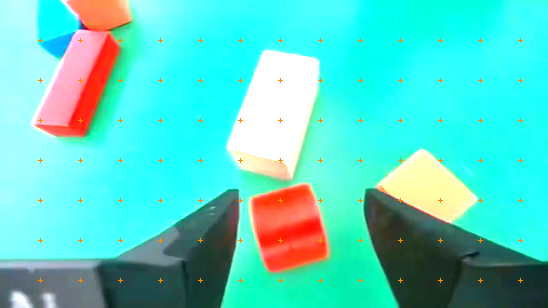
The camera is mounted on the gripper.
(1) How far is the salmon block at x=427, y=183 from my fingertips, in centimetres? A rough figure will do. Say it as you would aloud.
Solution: Seven centimetres.
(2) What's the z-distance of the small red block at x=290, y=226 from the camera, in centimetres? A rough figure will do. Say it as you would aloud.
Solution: Twelve centimetres.
